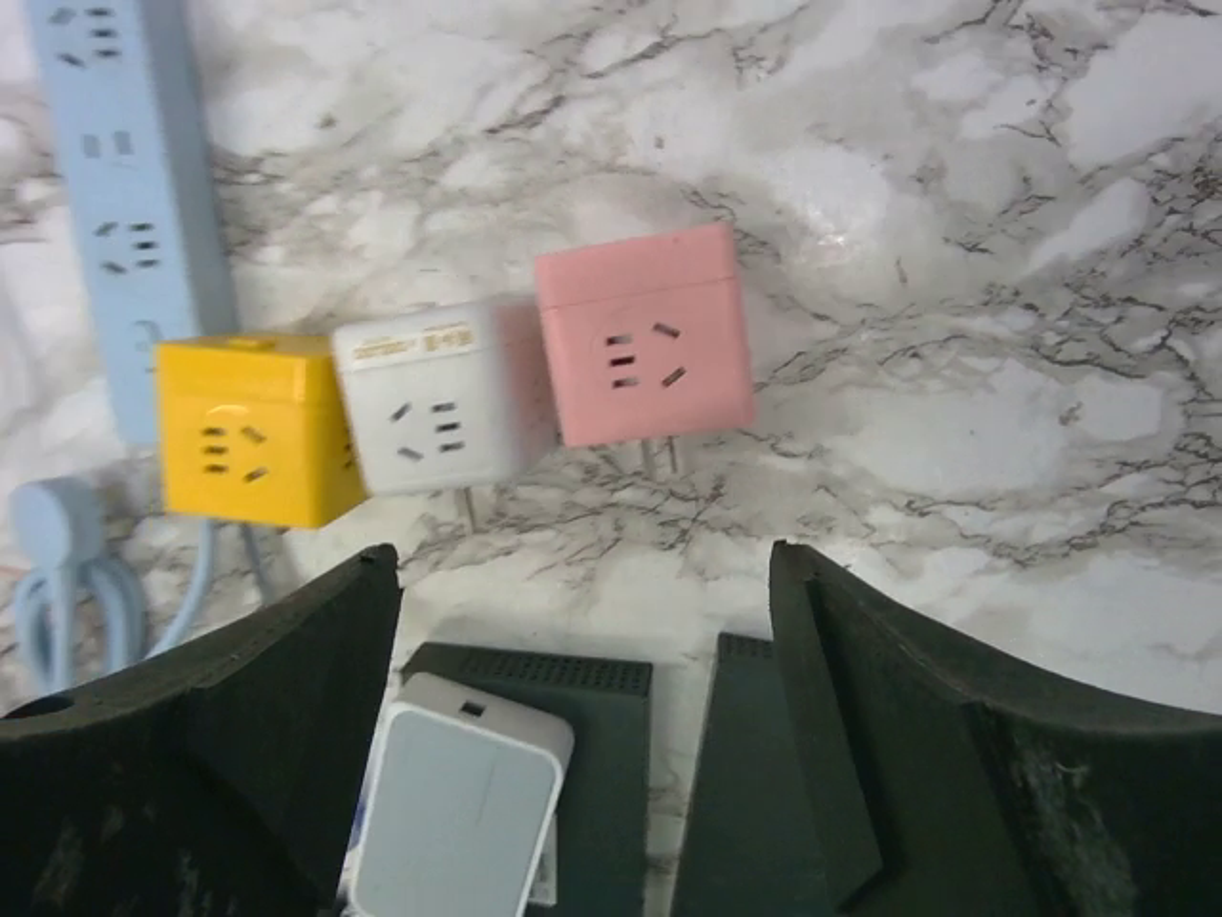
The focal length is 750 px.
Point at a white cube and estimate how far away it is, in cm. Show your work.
Pixel: (447, 390)
Edges: (431, 309), (462, 486)
Span in the image = sqrt((462 - 431)^2 + (486 - 309)^2) = 180 px
Real span ≈ 5.6 cm
Distance from the camera = focal length * real span / span in the image = 750 * 5.6 / 180 = 23.3 cm
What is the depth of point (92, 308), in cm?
27.7
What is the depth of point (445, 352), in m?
0.231
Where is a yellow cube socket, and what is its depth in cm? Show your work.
Pixel: (256, 444)
Edges: (255, 334), (266, 525)
Span in the image = sqrt((266 - 255)^2 + (525 - 334)^2) = 191 px
Real span ≈ 6.4 cm
Distance from the camera = focal length * real span / span in the image = 750 * 6.4 / 191 = 25.1 cm
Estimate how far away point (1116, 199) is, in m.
0.246
